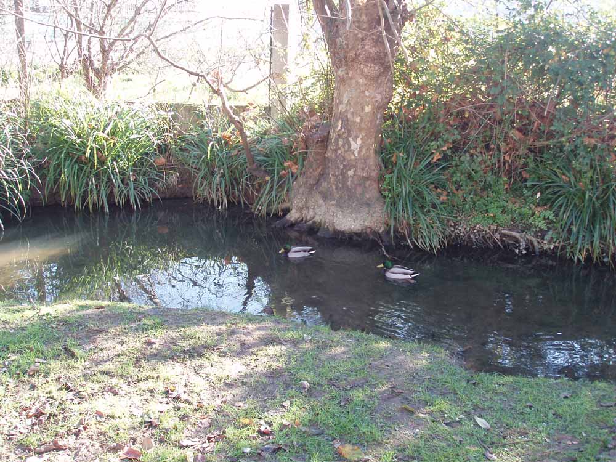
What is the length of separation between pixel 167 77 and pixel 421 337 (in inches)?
383

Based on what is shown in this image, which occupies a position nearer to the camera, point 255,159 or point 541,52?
point 541,52

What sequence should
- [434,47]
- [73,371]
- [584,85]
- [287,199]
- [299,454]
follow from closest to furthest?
[299,454] < [73,371] < [584,85] < [434,47] < [287,199]

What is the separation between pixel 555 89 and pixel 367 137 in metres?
2.43

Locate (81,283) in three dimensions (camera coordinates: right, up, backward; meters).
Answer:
(-2.58, -0.59, -6.19)

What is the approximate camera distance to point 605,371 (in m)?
4.42

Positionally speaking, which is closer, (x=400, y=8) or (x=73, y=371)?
(x=73, y=371)

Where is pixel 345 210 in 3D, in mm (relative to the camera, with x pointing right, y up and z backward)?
(554, 293, -7957)

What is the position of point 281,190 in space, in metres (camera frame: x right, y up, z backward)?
(-0.43, 0.67, -8.96)

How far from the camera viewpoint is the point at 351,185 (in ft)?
25.7

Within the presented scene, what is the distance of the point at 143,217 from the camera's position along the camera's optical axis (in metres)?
9.05

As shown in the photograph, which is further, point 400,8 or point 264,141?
point 264,141

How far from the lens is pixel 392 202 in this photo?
7.84 meters

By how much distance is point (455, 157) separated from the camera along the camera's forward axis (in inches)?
301

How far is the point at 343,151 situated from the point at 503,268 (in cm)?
269

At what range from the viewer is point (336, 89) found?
25.0ft

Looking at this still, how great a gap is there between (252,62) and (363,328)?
6.58 m

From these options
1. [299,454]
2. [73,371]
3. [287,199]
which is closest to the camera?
[299,454]

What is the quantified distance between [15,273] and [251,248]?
300 centimetres

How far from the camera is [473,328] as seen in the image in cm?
522

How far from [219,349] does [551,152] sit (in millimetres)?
5712

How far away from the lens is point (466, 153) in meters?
7.50

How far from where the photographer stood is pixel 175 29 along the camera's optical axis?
11422mm
